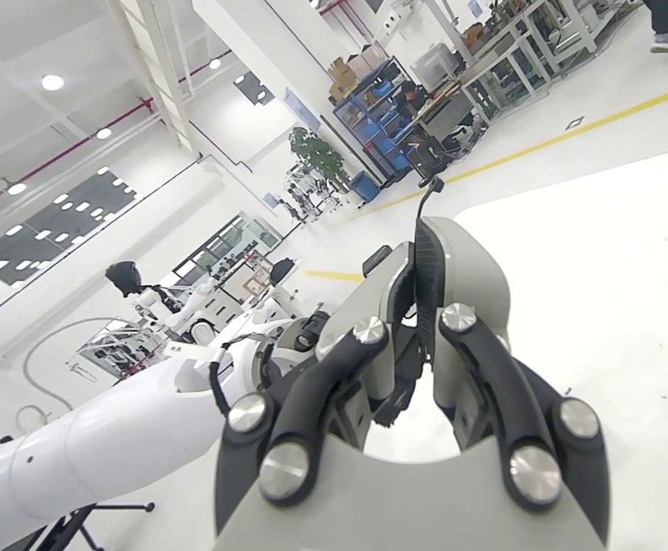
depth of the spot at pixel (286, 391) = 0.08 m
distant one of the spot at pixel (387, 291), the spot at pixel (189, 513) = The spot at pixel (189, 513)
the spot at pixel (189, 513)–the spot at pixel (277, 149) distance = 5.89 m
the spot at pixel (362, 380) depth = 0.09 m
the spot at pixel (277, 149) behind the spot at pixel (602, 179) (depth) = 6.38 m
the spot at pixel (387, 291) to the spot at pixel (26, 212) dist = 8.36 m
